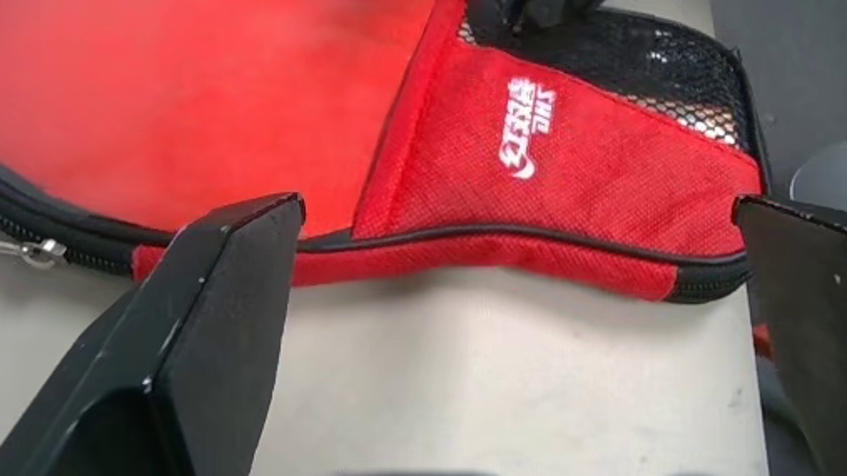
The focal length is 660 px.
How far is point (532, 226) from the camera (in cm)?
18.6
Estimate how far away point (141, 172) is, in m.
0.18
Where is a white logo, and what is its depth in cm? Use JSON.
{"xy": [528, 111], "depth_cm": 20.4}
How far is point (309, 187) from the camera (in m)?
0.19
